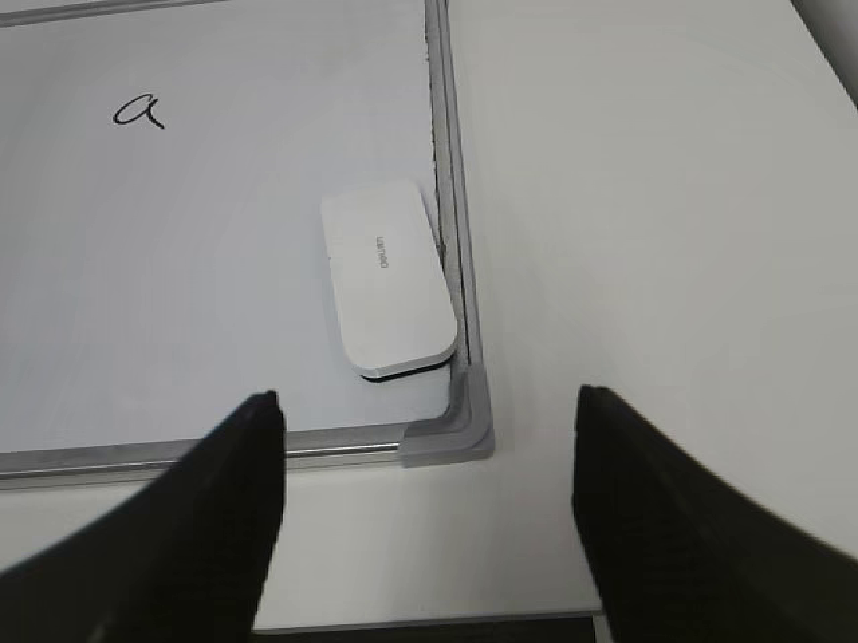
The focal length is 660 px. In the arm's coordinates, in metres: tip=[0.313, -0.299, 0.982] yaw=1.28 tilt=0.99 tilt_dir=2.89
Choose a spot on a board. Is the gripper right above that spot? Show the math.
Board: pixel (241, 228)
Where the gripper would land: (452, 600)
Error right in the picture: about -0.130 m
Error up in the picture: about 0.230 m
Picture right, in the arm's axes = (cos(yaw), sin(yaw)) = (cos(1.28), sin(1.28)) = (0.287, 0.958)
Picture up, in the arm's axes = (-sin(yaw), cos(yaw)) = (-0.958, 0.287)
Move = error right * picture right + error up * picture up = -0.130 * (0.287, 0.958) + 0.230 * (-0.958, 0.287) = (-0.258, -0.059) m
New position = tip + move = (0.313, -0.299) + (-0.258, -0.059) = (0.055, -0.358) m
Length of the move = sqrt((-0.258)^2 + (-0.059)^2) = 0.265 m
Lined up (within 0.02 m)? 0.265 >= 0.02, so no
